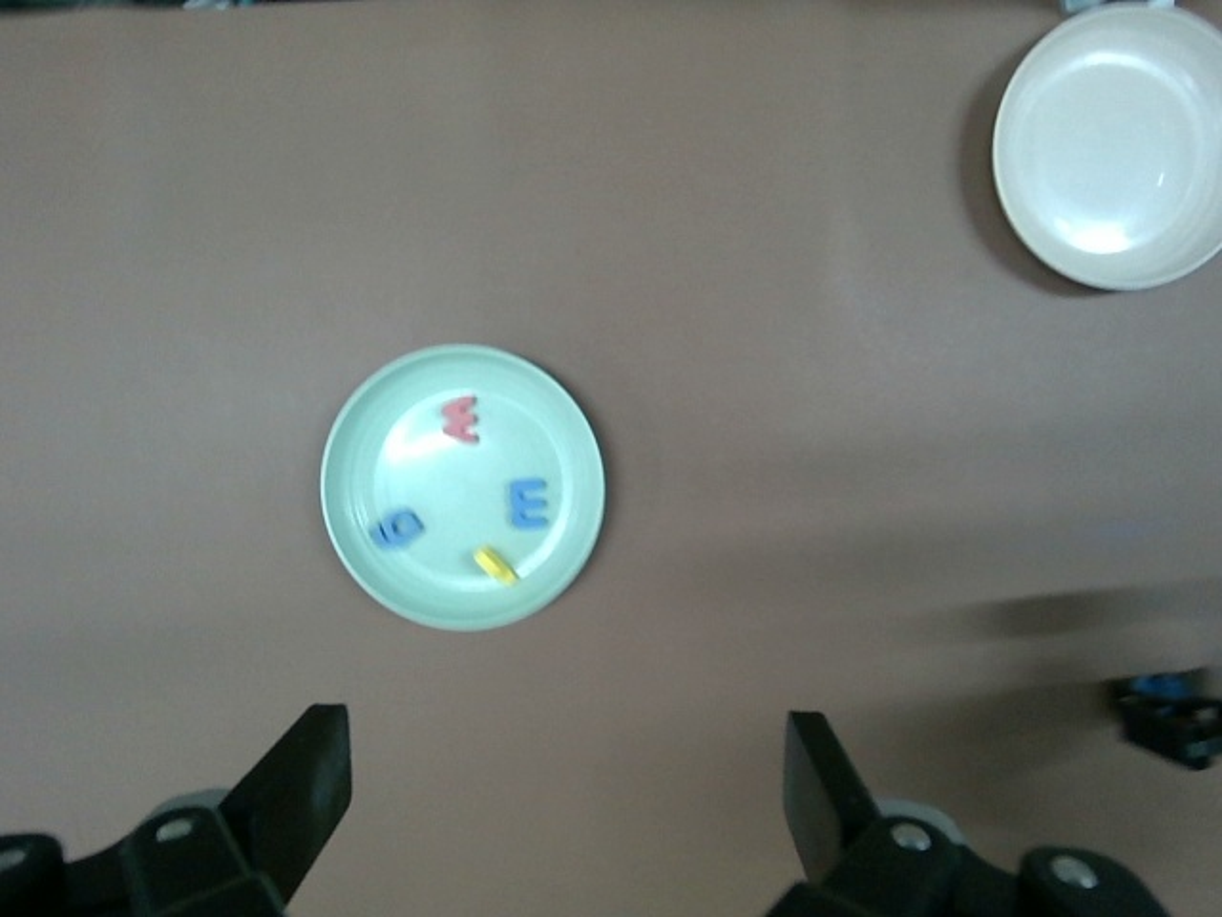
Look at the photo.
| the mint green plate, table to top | 2.0 cm |
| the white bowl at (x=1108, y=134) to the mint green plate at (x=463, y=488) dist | 53.9 cm |
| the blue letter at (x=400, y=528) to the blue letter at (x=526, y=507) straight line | 9.3 cm |
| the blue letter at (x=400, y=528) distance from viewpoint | 54.0 cm |
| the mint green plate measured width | 20.0 cm |
